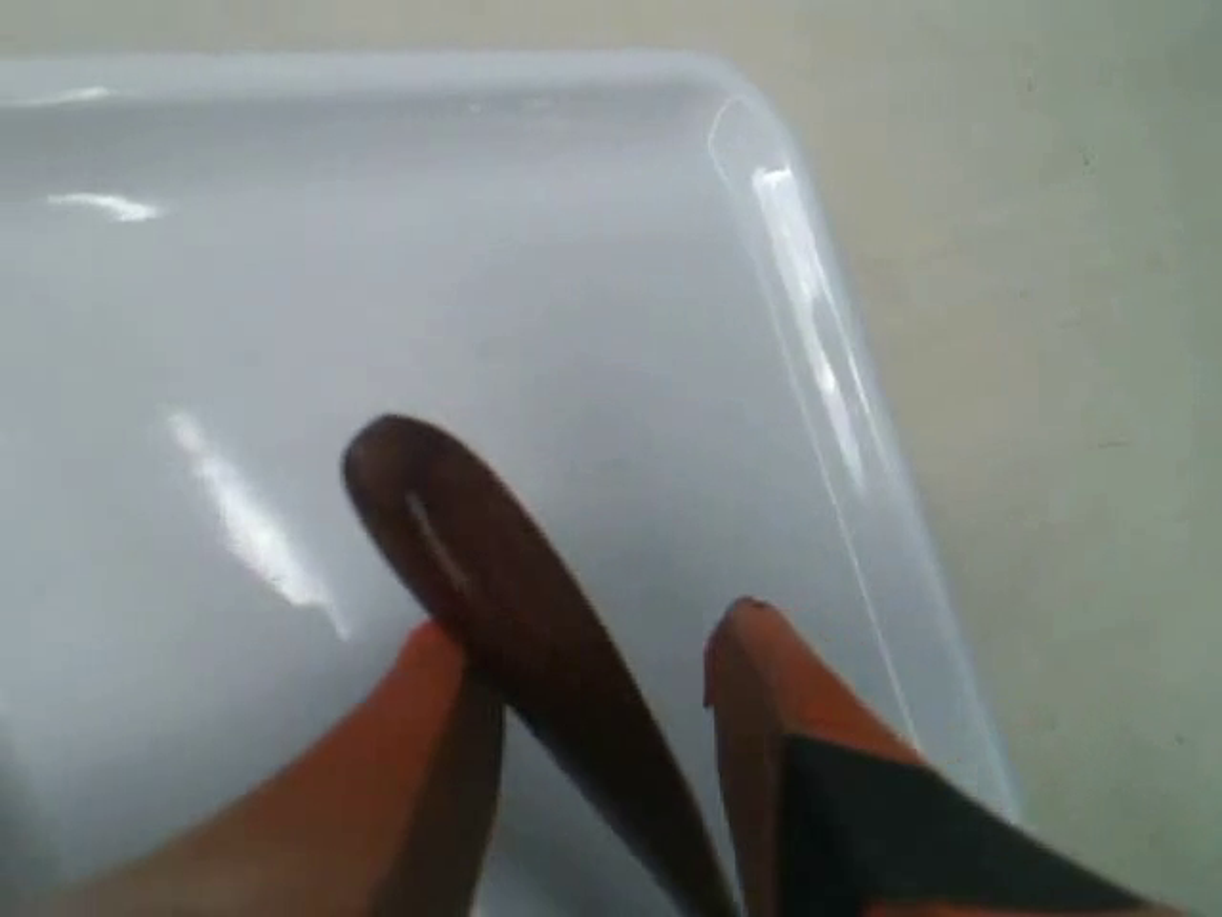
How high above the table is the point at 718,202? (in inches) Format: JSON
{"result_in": 0.0}

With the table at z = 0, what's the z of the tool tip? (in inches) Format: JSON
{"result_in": 1.6}

